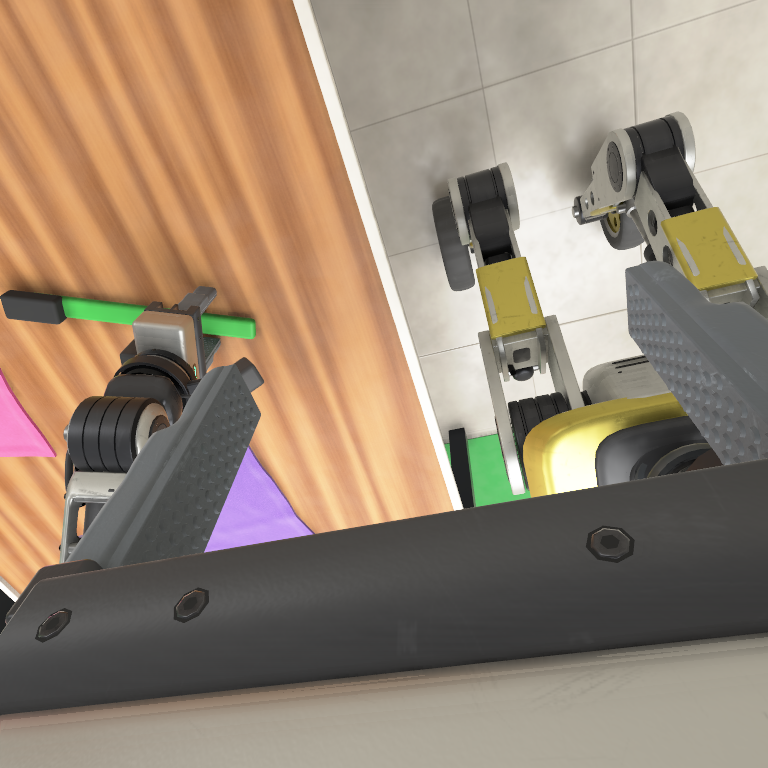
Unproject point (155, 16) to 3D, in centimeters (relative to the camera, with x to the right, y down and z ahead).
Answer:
(-19.8, -31.8, 45.5)

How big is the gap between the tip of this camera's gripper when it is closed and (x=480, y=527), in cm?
9.3

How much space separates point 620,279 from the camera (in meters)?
1.324

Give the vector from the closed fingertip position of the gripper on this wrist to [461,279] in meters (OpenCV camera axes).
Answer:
(0.156, -0.216, 0.987)

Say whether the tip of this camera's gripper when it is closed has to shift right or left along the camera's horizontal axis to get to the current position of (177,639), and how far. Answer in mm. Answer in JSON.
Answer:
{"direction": "left", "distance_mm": 36}

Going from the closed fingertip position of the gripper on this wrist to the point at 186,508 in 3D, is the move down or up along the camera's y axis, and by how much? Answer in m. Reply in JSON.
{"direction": "down", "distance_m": 0.038}

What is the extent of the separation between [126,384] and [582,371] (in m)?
1.287

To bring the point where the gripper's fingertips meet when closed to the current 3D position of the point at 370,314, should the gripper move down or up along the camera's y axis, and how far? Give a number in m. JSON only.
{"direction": "up", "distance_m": 0.069}

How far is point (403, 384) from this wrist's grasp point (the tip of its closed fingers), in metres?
0.496

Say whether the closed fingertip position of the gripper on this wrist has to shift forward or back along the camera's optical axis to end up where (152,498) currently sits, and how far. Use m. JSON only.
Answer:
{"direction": "back", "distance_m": 0.041}

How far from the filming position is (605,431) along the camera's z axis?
1.703 feet

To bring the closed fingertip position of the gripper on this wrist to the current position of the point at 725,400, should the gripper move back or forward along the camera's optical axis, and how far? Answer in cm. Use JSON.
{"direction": "back", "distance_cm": 6.0}

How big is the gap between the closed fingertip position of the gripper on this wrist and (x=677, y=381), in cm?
6.5

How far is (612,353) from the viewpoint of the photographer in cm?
143.9

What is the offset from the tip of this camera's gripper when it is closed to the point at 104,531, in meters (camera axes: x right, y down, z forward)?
(-0.067, 0.040, -0.047)

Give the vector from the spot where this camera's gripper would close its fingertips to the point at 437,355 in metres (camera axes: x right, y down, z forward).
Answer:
(0.138, -0.070, 1.320)

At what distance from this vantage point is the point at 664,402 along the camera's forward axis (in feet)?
1.655

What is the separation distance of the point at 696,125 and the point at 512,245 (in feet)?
2.432

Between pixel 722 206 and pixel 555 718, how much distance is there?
146.9cm

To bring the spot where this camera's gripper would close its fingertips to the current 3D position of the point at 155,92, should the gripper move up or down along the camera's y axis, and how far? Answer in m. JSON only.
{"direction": "up", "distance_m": 0.260}
